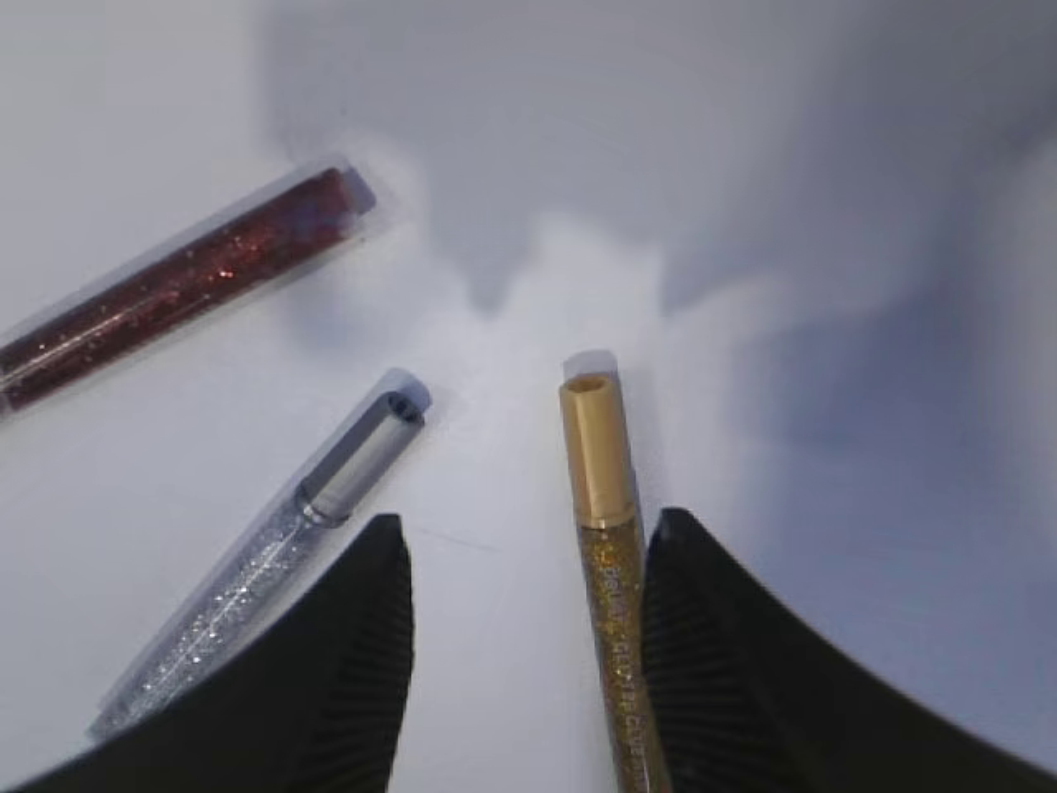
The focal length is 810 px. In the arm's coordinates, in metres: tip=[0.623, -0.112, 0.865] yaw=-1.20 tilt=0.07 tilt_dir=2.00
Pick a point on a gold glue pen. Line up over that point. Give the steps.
Gold glue pen: pixel (597, 436)
Where the gripper would land: (539, 355)
Gap right in the image ≈ 0.013 m
Gap up in the image ≈ -0.014 m
Image right, in the arm's axes = (cos(yaw), sin(yaw)) = (cos(-1.20), sin(-1.20)) = (0.362, -0.932)
Image up, in the arm's axes = (-sin(yaw), cos(yaw)) = (0.932, 0.362)
Move = gap right × image right + gap up × image up = 0.013 × (0.362, -0.932) + (-0.014) × (0.932, 0.362) = (-0.008, -0.017) m
New position = tip + move = (0.623, -0.112) + (-0.008, -0.017) = (0.615, -0.129) m
Distance to move = √((-0.008)² + (-0.017)²) = 0.019 m
Lined up before moving (within 0.02 m)? 0.019 < 0.02, so yes
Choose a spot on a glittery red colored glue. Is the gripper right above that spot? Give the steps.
Glittery red colored glue: pixel (303, 222)
Where the gripper would land: (539, 355)
Gap right in the image ≈ -0.048 m
Gap up in the image ≈ 0.031 m
Image right, in the arm's axes = (cos(yaw), sin(yaw)) = (cos(-1.20), sin(-1.20)) = (0.362, -0.932)
Image up, in the arm's axes = (-sin(yaw), cos(yaw)) = (0.932, 0.362)
Move = gap right × image right + gap up × image up = -0.048 × (0.362, -0.932) + 0.031 × (0.932, 0.362) = (0.012, 0.056) m
New position = tip + move = (0.623, -0.112) + (0.012, 0.056) = (0.635, -0.056) m
Distance to move = √(0.012² + 0.056²) = 0.057 m
Lined up (within 0.02 m)? 0.057 ≥ 0.02, so no
